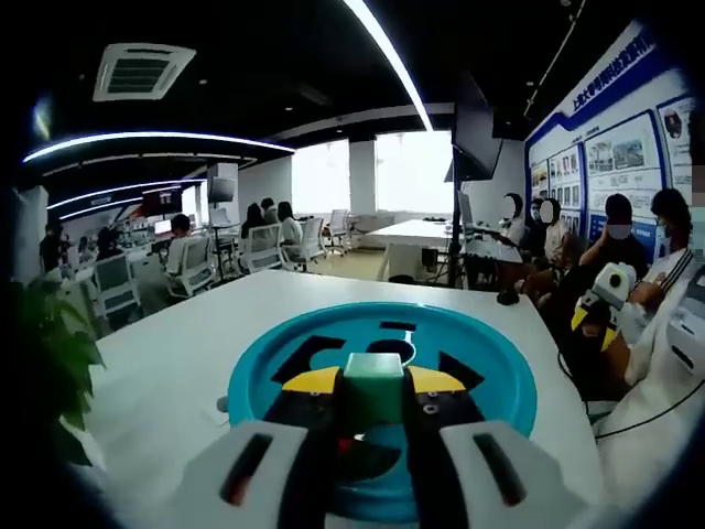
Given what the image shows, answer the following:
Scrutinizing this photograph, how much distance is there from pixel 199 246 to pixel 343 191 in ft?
11.750

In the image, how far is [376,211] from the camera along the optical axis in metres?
4.830

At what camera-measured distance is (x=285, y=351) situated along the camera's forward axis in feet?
0.528

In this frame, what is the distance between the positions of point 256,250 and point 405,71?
8.299 feet

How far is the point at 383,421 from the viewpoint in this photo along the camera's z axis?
9.9cm

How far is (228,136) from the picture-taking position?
3.199 meters

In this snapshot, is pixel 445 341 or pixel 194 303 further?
pixel 194 303

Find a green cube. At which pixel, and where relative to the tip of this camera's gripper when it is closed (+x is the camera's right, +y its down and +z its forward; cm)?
(375, 386), offset (0.6, 0.8, -2.0)

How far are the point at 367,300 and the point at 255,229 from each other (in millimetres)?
1882

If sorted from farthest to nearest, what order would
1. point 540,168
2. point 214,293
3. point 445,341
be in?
point 540,168 → point 214,293 → point 445,341

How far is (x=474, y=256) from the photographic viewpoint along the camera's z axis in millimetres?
858

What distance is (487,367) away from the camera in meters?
0.133

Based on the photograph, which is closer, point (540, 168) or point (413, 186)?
point (540, 168)

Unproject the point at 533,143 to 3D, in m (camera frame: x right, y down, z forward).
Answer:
(2.976, -2.223, 2.909)

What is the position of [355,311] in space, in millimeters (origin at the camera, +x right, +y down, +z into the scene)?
(-12, 41, 218)

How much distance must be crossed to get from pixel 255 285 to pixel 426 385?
2.985 feet

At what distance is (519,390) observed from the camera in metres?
0.099

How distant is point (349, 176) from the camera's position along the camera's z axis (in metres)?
4.832
